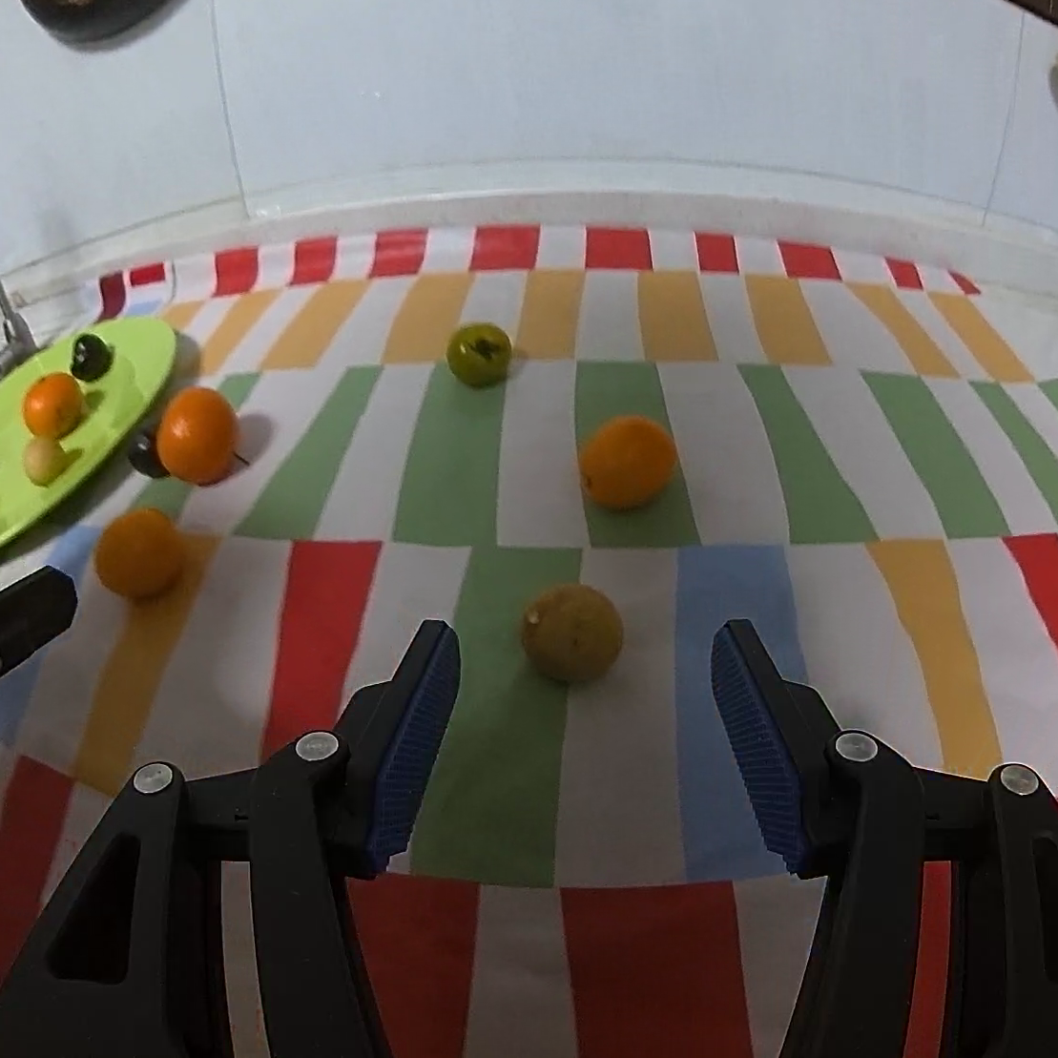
Once the photo is flipped left to right, which side of the frame holds the lime green plate near column 144, row 363, right or left? -> right
Dragging the lime green plate near column 144, row 363 to the right in the image: toward the centre or away from the centre? -> toward the centre
